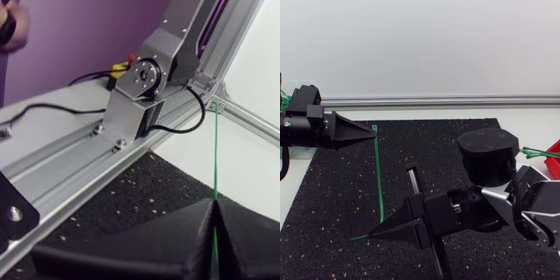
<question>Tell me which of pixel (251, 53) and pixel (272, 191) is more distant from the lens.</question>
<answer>pixel (251, 53)</answer>
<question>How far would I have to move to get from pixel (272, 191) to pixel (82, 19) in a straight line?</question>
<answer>1.46 m</answer>
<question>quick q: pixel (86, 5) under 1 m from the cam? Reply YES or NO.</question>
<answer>NO</answer>
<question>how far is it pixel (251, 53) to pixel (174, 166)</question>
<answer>0.43 m</answer>
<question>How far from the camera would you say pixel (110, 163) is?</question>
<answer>0.32 m</answer>
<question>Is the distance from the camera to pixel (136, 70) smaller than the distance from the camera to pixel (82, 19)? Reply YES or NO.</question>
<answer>YES</answer>
